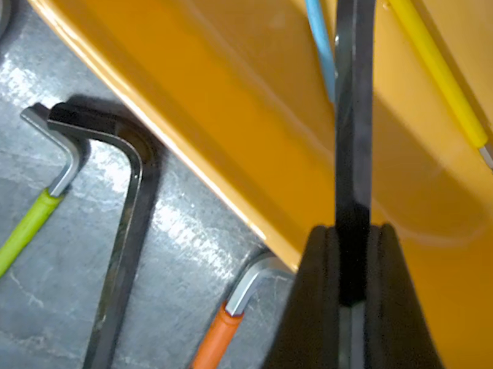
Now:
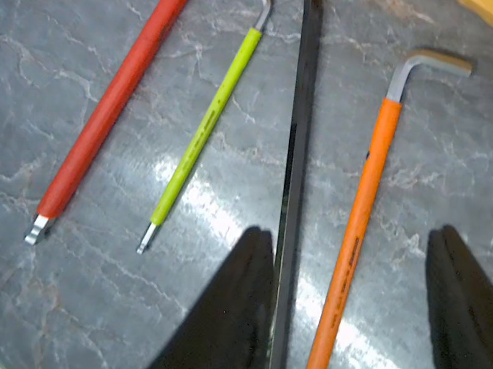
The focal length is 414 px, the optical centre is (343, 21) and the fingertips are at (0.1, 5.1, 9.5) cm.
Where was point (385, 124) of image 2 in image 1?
[217, 340]
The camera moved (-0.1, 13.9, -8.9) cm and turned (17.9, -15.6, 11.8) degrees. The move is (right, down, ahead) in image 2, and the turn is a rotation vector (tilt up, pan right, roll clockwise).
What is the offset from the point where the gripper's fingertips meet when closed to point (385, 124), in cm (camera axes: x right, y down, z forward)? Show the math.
Match in image 1: (217, 340)
Lens distortion: small
Without the rotation = (217, 340) rotated by (-17.9, 15.6, -11.8) degrees = (415, 623)
Disparity in y = 623 − 124 = 499 px
Pixels from centre = 623 − 21 = 602 px
Depth = (focal length × move down − pixels from centre × move ahead) / disparity = (414 × 13.9 − 602 × (-8.9)) / 499 = (5754.6 − (-5357.8)) / 499 = 11112.4 / 499 = 22.3 cm
Right of the camera ≈ 2.2 cm
Down from the camera ≈ 5.2 cm
From the fingertips = (right, down, depth) − fingertips = (2.2, 5.2, 22.3) − (0.1, 5.1, 9.5) = (2.1, 0.1, 12.8) cm
Between the fingers? no
